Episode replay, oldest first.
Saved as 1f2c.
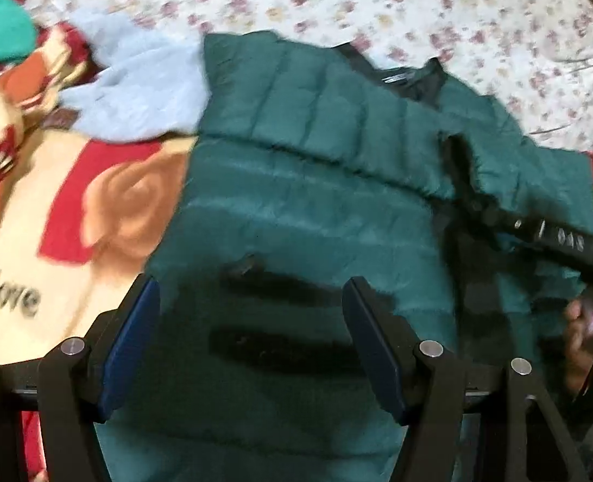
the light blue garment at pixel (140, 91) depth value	34.9 cm
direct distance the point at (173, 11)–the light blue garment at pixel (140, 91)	16.9 cm
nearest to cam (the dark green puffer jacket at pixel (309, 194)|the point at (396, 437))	The point at (396, 437)
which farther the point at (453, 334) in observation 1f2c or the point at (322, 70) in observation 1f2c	The point at (322, 70) in observation 1f2c
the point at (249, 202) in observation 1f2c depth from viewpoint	22.4 cm
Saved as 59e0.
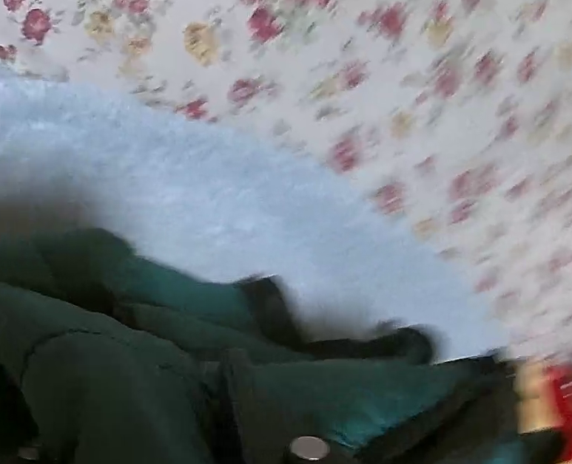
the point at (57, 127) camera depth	22.6 cm
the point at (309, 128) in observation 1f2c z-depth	27.6 cm
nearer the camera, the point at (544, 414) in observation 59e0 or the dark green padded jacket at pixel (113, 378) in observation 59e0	The dark green padded jacket at pixel (113, 378) in observation 59e0
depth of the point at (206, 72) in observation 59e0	28.8 cm
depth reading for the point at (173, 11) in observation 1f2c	39.3 cm
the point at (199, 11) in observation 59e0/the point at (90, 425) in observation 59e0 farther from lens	The point at (199, 11) in observation 59e0
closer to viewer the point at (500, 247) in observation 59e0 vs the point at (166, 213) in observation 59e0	The point at (166, 213) in observation 59e0
